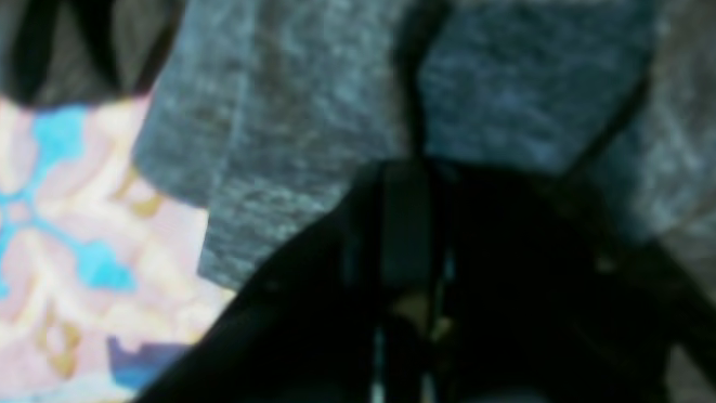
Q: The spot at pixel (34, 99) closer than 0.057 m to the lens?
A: No
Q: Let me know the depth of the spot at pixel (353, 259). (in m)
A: 0.091 m
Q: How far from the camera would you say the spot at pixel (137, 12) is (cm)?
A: 13.1 cm
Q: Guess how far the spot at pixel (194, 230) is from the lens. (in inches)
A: 6.0 in
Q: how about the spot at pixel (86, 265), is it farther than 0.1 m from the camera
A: Yes
